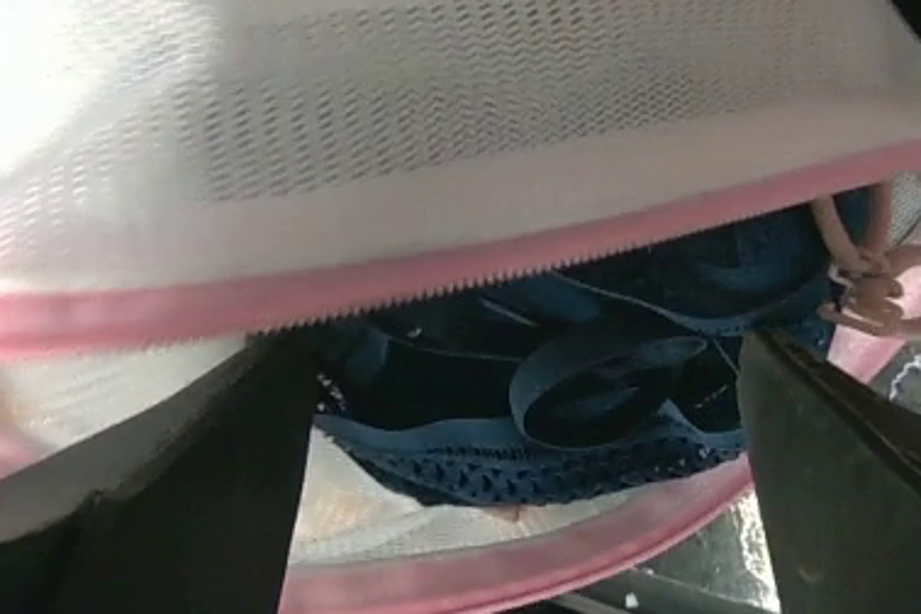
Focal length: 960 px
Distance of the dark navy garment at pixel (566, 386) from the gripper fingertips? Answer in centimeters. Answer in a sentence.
Measured at the fingertips, my distance to the dark navy garment at pixel (566, 386) is 1.3 cm.
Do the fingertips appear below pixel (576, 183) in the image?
Yes.
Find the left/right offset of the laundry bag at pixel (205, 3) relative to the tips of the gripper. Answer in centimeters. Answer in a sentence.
The lateral offset of the laundry bag from the gripper fingertips is 3.3 cm left.
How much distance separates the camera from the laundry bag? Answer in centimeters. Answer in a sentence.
The camera's distance to the laundry bag comes out to 10.2 cm.
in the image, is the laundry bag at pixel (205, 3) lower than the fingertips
No.
